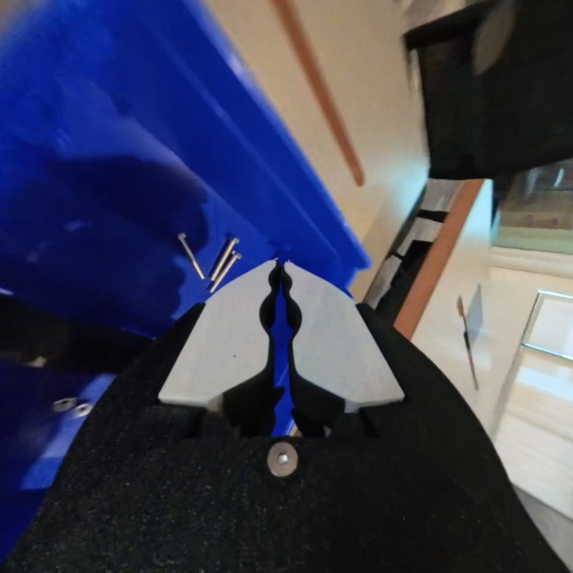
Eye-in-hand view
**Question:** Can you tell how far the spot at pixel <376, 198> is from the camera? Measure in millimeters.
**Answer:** 388 millimeters.

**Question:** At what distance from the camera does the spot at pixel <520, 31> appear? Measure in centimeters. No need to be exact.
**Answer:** 59 centimeters.

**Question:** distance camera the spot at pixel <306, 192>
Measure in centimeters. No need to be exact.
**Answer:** 16 centimeters.

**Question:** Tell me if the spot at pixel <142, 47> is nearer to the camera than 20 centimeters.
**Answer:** Yes.

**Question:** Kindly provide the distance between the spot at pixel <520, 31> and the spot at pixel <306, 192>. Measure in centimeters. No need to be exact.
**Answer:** 87 centimeters.

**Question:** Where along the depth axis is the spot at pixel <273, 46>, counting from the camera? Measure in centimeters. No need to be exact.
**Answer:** 22 centimeters.

